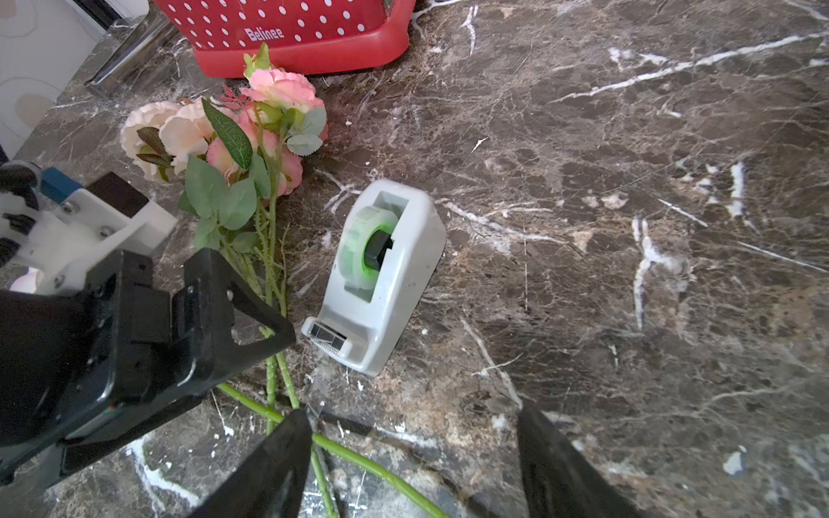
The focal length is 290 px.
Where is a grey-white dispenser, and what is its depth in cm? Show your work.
Position in the image: (381, 273)
Edges: (334, 358), (417, 189)
Span in pixels = √((417 − 334)² + (358 − 189)²) = 188 px
True span ≈ 11.0 cm
Depth = focal length × true span ÷ span in pixels = 290 × 11.0 ÷ 188 = 17.0 cm
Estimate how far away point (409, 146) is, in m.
0.27
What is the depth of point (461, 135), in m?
0.26
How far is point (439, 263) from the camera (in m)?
0.22
